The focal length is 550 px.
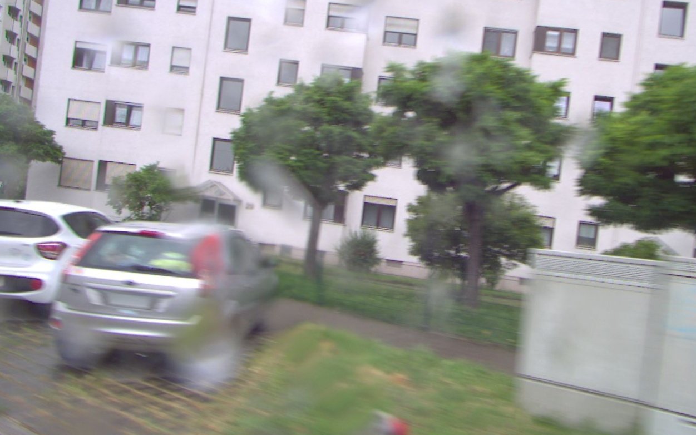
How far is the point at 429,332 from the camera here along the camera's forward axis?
9369 mm

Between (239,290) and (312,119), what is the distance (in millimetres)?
7395

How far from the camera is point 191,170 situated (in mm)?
26619

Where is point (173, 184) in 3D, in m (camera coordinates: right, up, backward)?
(-7.11, 1.27, -23.57)

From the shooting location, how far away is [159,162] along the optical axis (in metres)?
26.9

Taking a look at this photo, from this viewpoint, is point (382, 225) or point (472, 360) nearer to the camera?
point (472, 360)

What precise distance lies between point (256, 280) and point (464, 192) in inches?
161

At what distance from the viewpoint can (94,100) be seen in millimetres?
28510

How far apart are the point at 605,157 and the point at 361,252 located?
1476 cm

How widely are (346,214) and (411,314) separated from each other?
1587 centimetres

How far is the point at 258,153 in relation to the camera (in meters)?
12.6

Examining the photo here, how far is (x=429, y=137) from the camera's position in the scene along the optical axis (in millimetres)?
9540

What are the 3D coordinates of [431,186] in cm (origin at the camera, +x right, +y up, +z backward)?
(173, 63, -1128)

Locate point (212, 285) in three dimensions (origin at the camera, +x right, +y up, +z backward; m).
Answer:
(-1.31, -0.64, -5.48)

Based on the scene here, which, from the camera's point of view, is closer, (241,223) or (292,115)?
(292,115)

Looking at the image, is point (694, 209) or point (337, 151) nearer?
point (694, 209)

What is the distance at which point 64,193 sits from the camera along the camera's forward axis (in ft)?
93.4

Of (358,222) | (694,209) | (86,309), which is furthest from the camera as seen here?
(358,222)

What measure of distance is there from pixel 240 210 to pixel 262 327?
61.1 ft

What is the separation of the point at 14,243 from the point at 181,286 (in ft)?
10.9

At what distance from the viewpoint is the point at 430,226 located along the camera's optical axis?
13.4 m

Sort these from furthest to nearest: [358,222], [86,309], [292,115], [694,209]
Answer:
[358,222] → [292,115] → [694,209] → [86,309]

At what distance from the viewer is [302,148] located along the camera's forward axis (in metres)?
12.7
